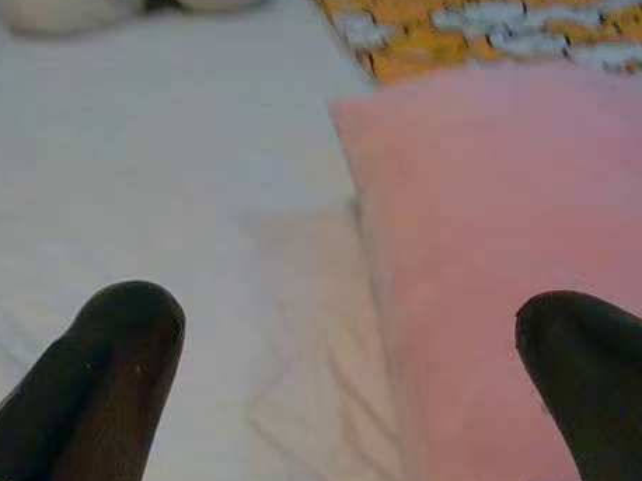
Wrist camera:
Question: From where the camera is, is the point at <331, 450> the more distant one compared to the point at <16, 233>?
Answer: no

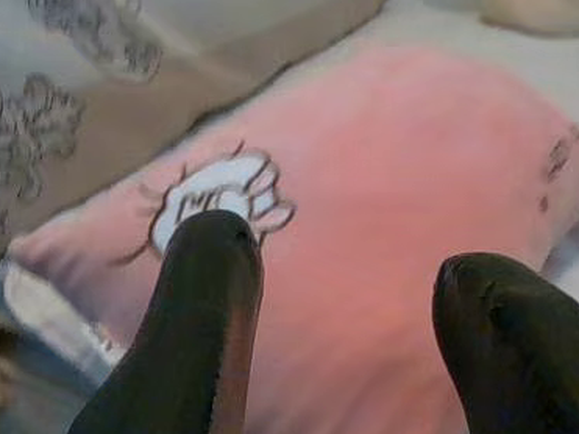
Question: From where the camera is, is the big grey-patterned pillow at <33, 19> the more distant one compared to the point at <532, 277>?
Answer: yes

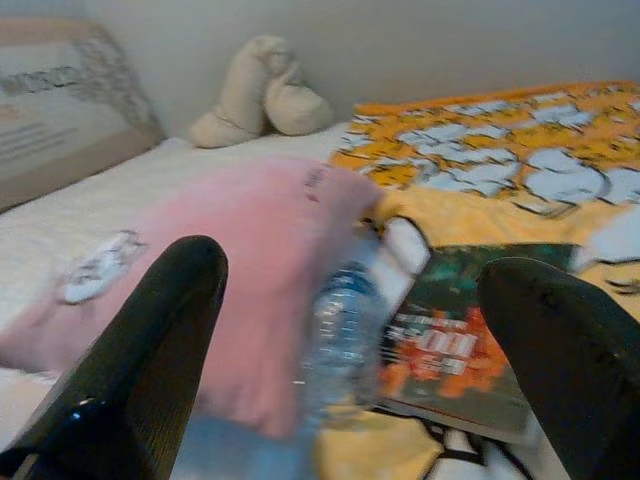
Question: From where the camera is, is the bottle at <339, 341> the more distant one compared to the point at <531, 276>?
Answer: yes

